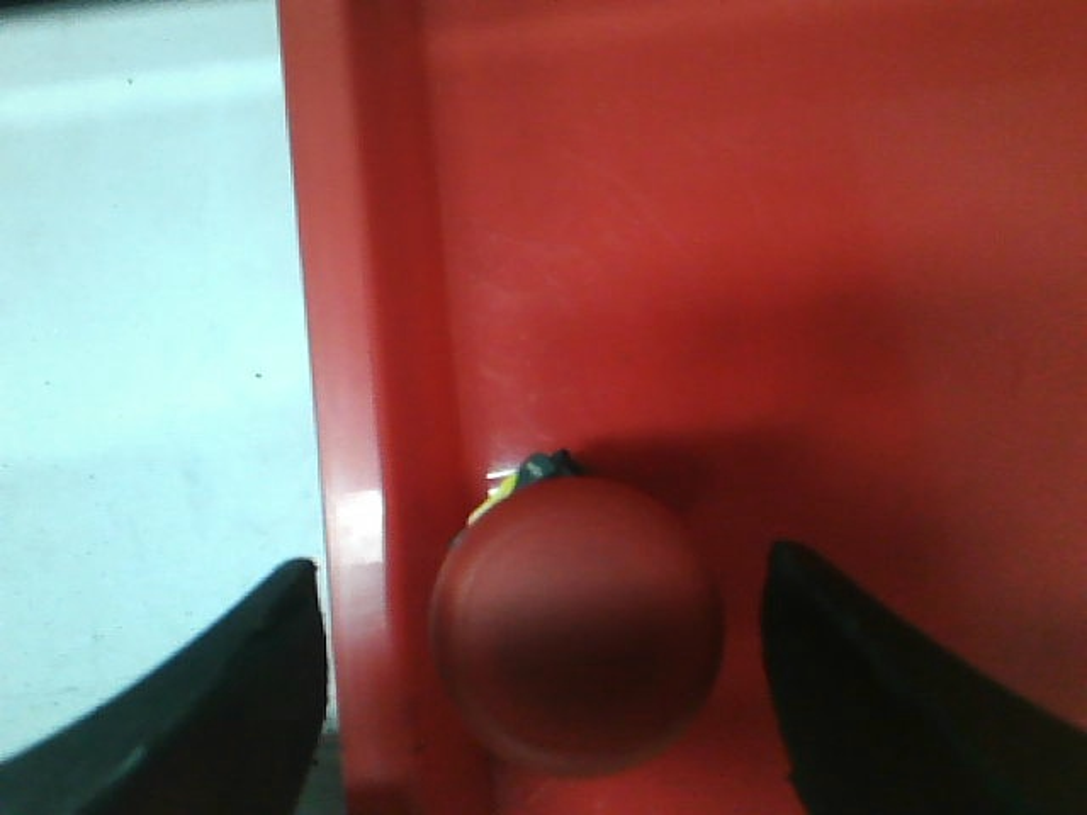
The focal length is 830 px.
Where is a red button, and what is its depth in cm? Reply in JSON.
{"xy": [576, 630], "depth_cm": 10.9}
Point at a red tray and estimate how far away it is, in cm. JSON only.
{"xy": [765, 255], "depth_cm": 18.4}
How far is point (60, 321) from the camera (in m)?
0.193
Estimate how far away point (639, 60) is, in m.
0.187
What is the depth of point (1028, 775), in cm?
6.3
